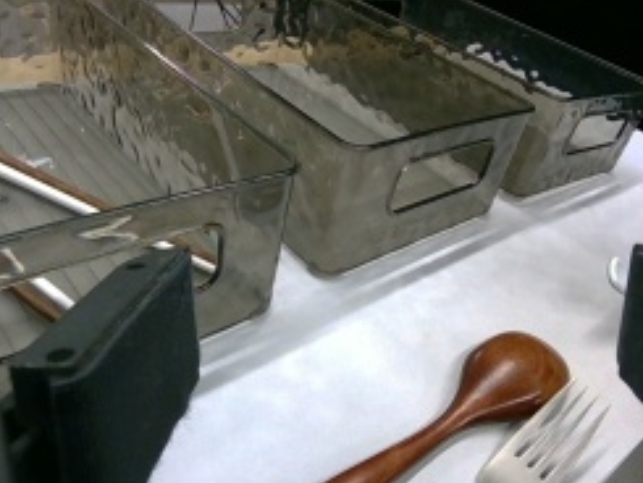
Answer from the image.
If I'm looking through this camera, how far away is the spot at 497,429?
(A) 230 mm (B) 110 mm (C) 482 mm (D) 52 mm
A
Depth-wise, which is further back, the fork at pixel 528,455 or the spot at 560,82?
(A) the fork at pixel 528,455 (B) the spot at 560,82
B
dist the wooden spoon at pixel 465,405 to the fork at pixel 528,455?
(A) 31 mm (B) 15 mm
A
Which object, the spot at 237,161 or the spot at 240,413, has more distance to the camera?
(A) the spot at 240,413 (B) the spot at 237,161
B
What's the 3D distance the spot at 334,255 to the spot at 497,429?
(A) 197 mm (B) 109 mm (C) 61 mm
B
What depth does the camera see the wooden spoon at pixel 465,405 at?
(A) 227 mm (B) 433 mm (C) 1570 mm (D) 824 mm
A
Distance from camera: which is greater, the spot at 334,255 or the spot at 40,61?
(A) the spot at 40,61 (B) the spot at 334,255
A
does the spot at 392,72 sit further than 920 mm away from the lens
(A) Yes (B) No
B
